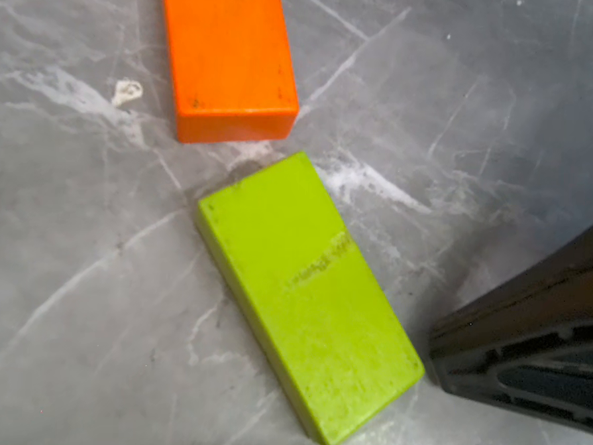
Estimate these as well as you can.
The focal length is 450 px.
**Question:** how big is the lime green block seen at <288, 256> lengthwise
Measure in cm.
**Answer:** 5.7 centimeters end to end.

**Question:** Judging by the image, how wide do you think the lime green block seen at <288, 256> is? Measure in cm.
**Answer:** Maybe 2.9 centimeters.

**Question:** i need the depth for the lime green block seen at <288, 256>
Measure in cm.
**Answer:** The depth is 10.1 centimeters.

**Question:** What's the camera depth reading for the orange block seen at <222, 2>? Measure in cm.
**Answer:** Approximately 10.8 centimeters.

